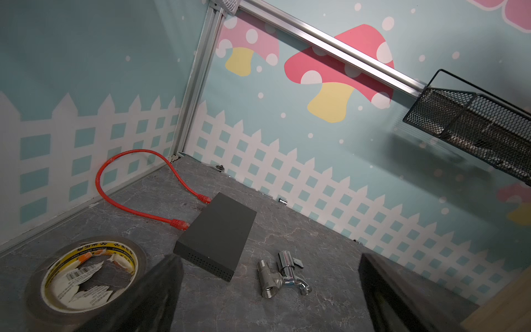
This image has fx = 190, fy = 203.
in-hand camera vertical offset from the tool axis to the tape roll @ 50,316 = 110 millimeters down
jaw tip to the black box @ 211,244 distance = 239 millimeters
the metal tap @ 273,280 left-right offset from the fingertips = 11 millimeters to the right
the tape roll @ 50,316 left/right from fingers = 201 millimeters to the left
the metal tap @ 273,280 along-axis offset from the jaw tips = 126 millimeters
vertical error from the gripper axis to the metal tap @ 273,280, wrist view = 212 millimeters down
